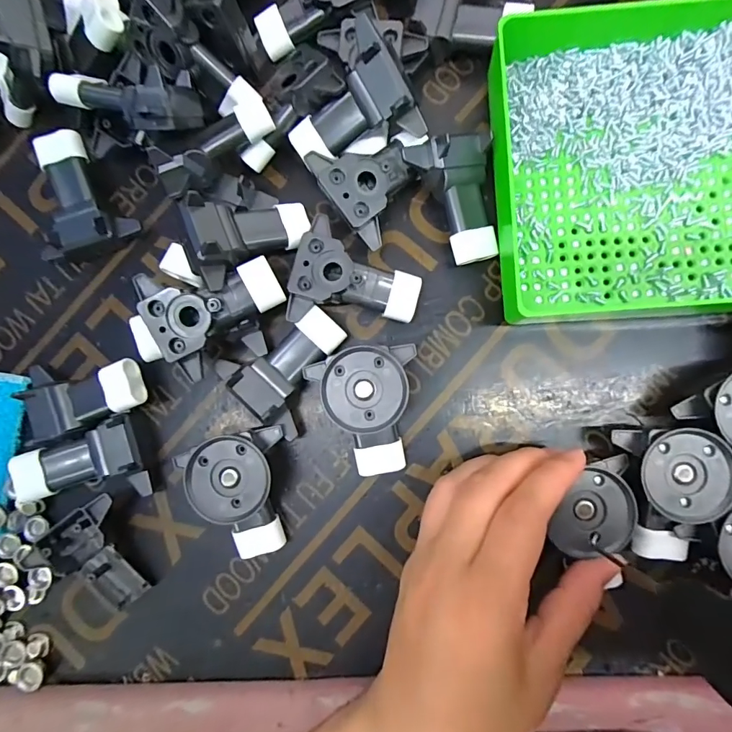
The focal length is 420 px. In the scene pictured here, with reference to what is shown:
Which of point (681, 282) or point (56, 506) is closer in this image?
point (681, 282)

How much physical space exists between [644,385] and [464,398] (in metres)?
0.096

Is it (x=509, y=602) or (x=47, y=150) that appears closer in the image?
(x=509, y=602)

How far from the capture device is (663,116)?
21.8 centimetres

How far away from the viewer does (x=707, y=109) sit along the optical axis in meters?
0.214

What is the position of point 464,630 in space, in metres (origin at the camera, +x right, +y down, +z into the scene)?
(0.037, 0.100, 0.159)

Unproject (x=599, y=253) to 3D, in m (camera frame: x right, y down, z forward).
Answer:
(0.122, -0.058, 0.219)

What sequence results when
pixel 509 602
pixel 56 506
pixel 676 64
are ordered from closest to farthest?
pixel 509 602, pixel 676 64, pixel 56 506

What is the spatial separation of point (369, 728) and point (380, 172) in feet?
0.846

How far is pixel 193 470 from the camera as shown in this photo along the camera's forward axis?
0.682 feet

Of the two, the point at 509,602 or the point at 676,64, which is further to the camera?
the point at 676,64

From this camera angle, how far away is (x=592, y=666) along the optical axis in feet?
0.716

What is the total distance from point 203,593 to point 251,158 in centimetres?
24.0

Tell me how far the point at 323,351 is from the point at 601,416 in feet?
0.501

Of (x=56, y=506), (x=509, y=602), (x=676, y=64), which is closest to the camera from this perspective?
(x=509, y=602)

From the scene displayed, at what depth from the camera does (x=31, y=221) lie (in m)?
0.256

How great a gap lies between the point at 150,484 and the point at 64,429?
54 mm

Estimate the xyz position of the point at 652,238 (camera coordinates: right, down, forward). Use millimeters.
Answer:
(148, -66, 216)

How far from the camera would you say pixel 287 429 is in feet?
0.724

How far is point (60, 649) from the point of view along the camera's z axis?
0.234 m

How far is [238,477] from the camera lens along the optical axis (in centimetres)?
20.9

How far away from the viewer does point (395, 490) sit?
230mm

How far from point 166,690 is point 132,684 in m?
0.019
